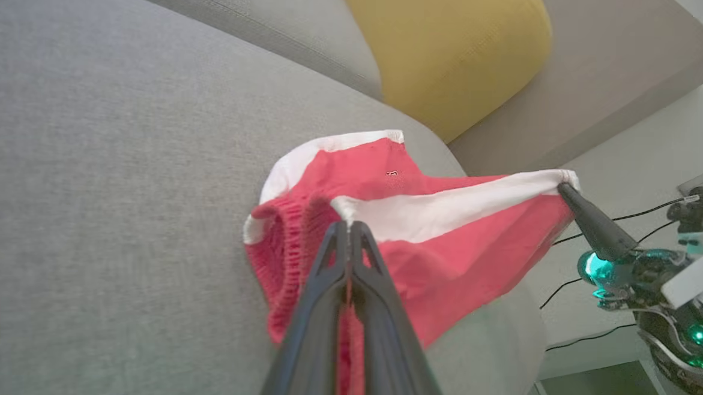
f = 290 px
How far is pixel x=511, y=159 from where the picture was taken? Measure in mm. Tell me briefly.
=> Pixel x=511, y=159 appears at a camera distance of 835 mm.
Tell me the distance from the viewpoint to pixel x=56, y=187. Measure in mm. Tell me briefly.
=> Along the camera's viewing axis, pixel x=56, y=187 is 130 mm out.
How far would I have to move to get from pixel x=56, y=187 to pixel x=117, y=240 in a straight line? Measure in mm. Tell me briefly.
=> The vector from pixel x=56, y=187 to pixel x=117, y=240 has a length of 36 mm.
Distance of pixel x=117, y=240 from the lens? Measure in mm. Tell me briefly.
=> Measured from the camera, pixel x=117, y=240 is 136 mm away.
